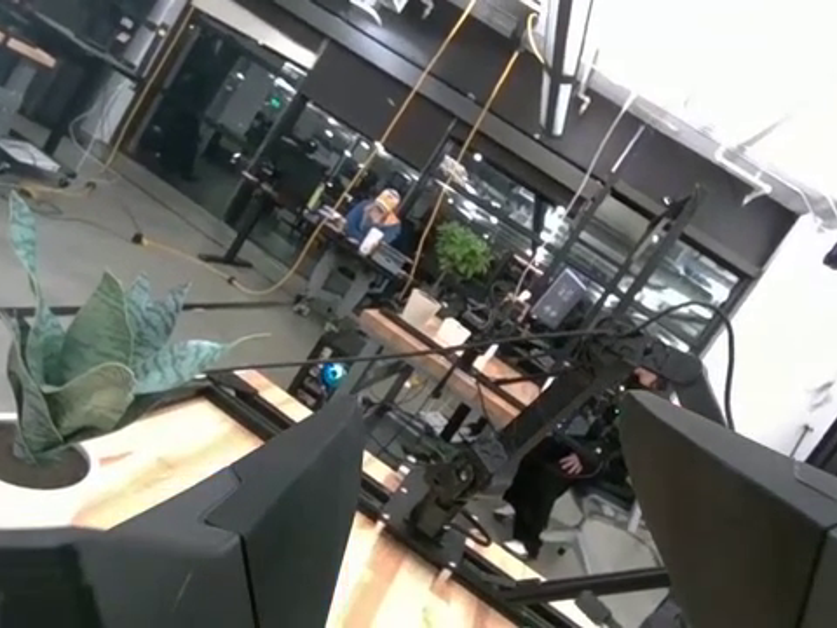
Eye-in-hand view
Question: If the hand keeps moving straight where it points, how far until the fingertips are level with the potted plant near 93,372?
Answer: Around 212 mm forward.

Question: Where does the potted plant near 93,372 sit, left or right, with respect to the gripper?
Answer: I'm going with left.

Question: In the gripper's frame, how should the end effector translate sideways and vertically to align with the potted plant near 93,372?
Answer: It's 221 mm left and 91 mm down in the gripper's frame.

